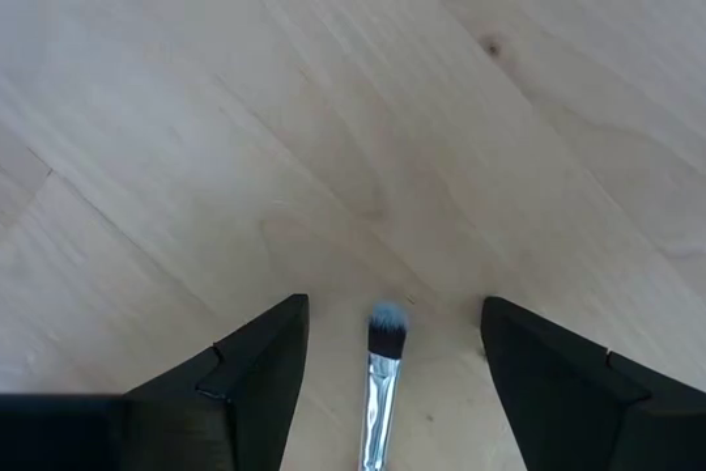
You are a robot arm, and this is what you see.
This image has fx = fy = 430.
relative position of the thin dark brush at (385, 373) wrt fingertips in gripper coords
Tell me briefly. Should be 0.3 centimetres left, 1.0 centimetres down and 1.1 centimetres back.
